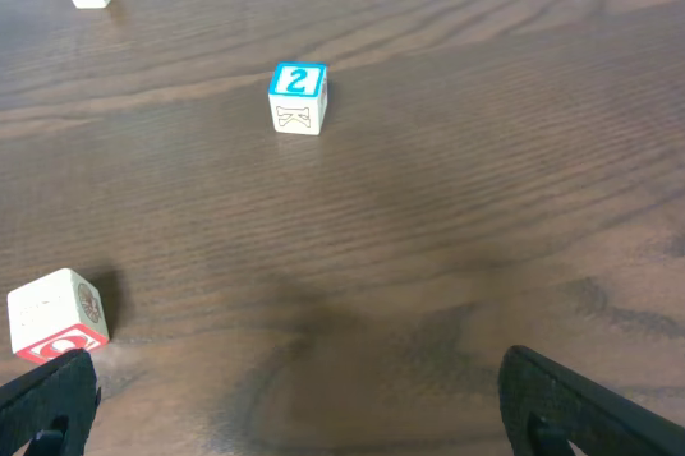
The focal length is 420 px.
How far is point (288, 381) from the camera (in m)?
0.183
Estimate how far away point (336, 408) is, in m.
0.176
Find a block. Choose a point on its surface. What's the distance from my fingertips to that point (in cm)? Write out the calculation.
Where the fingertips would meet: at (290, 380), depth ≈ 9.5 cm
Block: at (297, 91), depth ≈ 23.5 cm
Forward = object depth − fingertip depth = 23.5 − 9.5 = 14.0 cm
Right of the fingertips ≈ 0.3 cm
Down from the fingertips ≈ -11.3 cm
Straight-line distance = √(forward² + right² + down²) = √(14.0² + 0.3² + (-11.3)²) = 18.0 cm
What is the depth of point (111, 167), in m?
0.261
